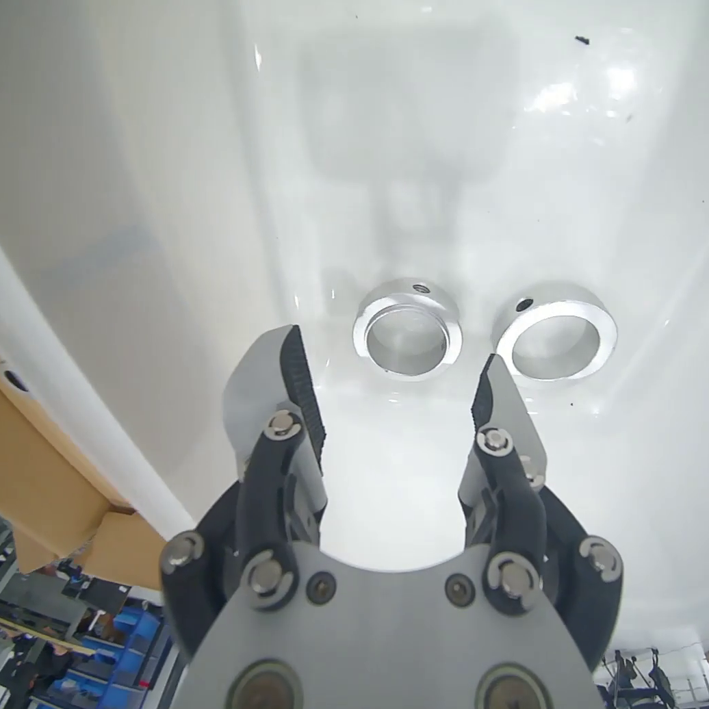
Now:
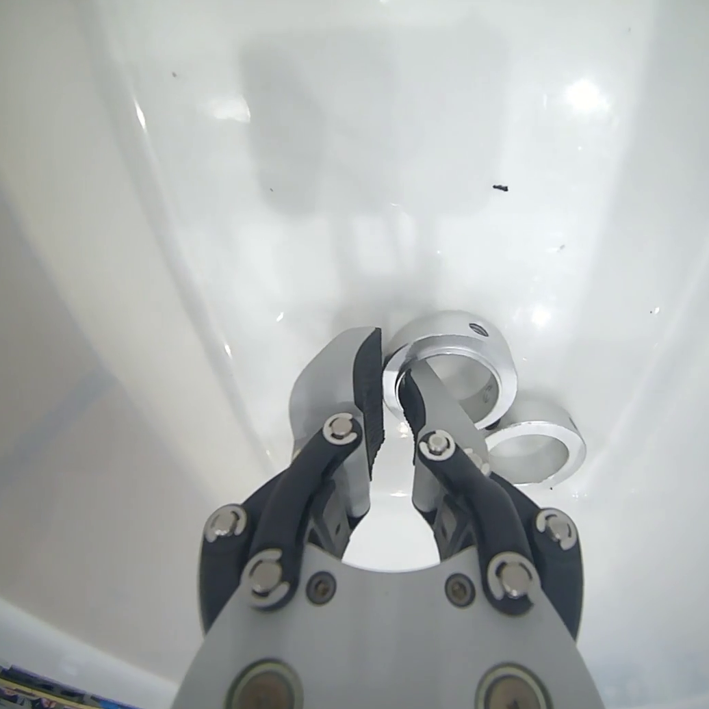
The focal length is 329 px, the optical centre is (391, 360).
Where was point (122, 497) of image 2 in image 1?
[152, 357]
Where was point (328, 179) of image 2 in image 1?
[416, 9]
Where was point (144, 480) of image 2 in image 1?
[173, 349]
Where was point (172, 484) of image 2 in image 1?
[198, 364]
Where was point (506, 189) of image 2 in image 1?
[588, 42]
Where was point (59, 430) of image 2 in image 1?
[100, 266]
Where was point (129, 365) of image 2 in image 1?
[172, 220]
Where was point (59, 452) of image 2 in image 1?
[98, 289]
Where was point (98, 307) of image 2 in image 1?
[152, 147]
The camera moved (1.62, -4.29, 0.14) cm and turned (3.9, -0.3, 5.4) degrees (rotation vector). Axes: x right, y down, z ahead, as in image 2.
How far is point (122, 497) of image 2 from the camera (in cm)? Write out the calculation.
Same point in image 1: (152, 357)
Lens distortion: too large to triangulate
Depth: about 14.0 cm
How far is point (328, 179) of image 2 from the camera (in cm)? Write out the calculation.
Same point in image 1: (416, 9)
Lens distortion: too large to triangulate
Depth: about 9.2 cm
